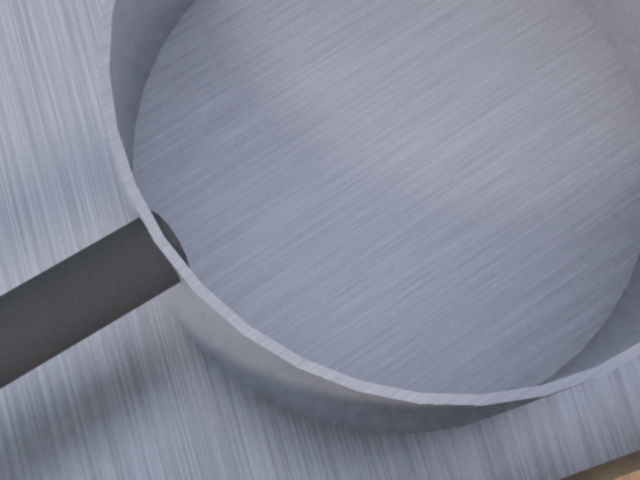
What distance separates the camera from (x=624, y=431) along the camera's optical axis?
0.525 meters

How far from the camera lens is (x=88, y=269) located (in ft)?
1.317

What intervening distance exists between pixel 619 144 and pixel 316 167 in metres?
0.112

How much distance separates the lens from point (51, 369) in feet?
1.679

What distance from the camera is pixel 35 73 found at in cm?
53.4

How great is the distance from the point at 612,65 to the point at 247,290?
16.0cm

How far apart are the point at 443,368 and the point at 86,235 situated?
0.438 ft

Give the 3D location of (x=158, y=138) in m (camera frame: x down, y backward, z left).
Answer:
(-0.036, -0.529, 0.057)

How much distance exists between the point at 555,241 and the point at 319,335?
9.2cm

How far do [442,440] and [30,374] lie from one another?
0.144 metres

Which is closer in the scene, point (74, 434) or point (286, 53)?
point (74, 434)

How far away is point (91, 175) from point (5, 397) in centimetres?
8.3

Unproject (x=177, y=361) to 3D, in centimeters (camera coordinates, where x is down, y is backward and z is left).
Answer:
(4.2, -51.6, 4.9)

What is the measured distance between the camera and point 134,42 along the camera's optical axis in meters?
0.482

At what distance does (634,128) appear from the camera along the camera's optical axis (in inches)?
21.51

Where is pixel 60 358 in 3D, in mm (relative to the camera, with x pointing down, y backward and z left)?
(41, -513, 89)

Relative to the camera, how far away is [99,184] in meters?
0.528

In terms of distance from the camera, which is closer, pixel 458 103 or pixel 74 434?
pixel 74 434

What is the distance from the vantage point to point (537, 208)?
536 mm

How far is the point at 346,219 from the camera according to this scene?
1.735 feet
